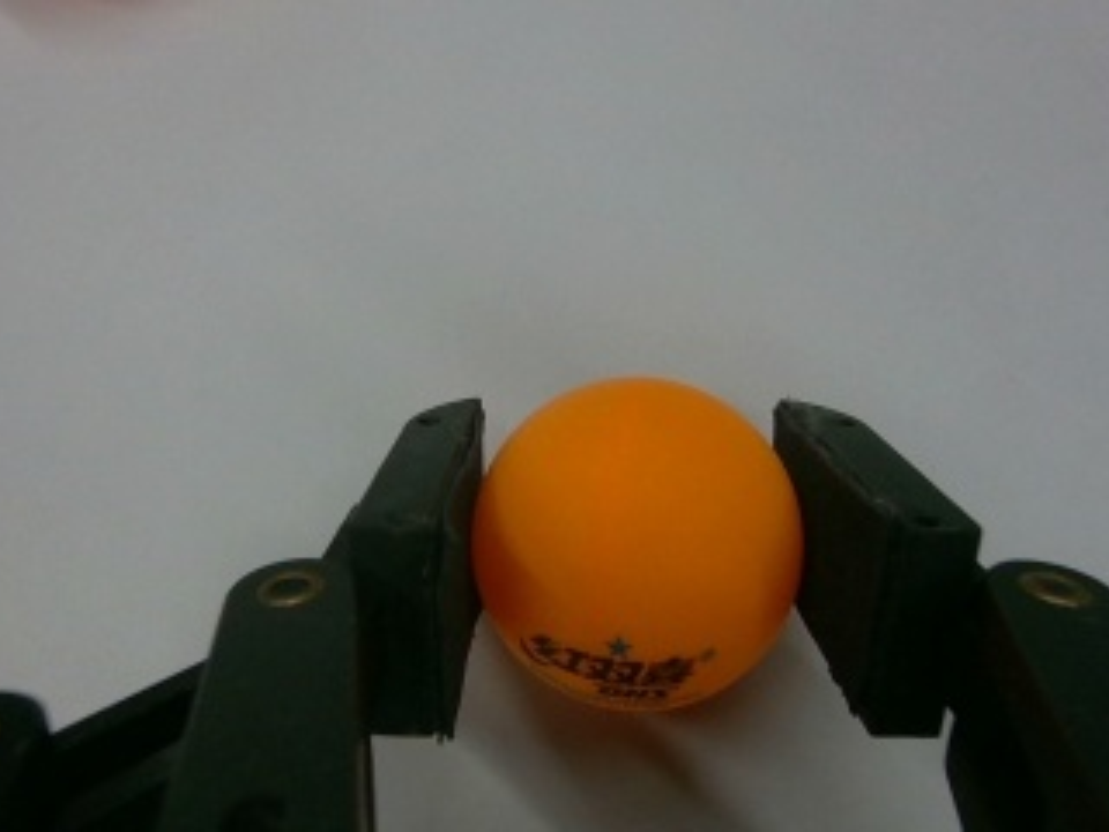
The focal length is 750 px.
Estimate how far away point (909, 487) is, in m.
0.07
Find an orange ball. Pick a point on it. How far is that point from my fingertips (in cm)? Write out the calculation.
Where the fingertips would meet: at (626, 473), depth ≈ 11.2 cm
Orange ball: at (635, 532), depth ≈ 6.8 cm
Ahead = object depth - fingertip depth = 6.8 - 11.2 = -4.4 cm
Right of the fingertips ≈ -0.3 cm
Down from the fingertips ≈ 0.2 cm
Straight-line distance = sqrt(ahead^2 + right^2 + down^2) = sqrt((-4.4)^2 + (-0.3)^2 + 0.2^2) = 4.4 cm
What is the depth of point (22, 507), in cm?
11.6
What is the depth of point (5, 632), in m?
0.11
